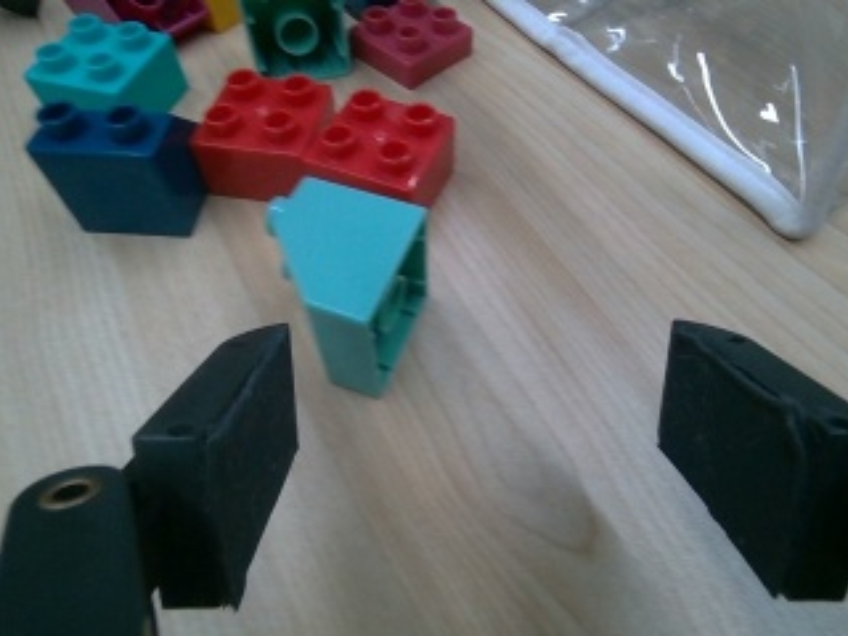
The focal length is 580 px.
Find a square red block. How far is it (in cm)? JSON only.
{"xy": [382, 152], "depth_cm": 14.7}
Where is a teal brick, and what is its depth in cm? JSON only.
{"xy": [298, 33], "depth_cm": 18.6}
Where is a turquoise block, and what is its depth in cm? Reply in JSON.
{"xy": [348, 231], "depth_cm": 12.0}
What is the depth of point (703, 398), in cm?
8.4
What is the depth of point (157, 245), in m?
0.157
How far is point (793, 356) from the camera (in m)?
0.139
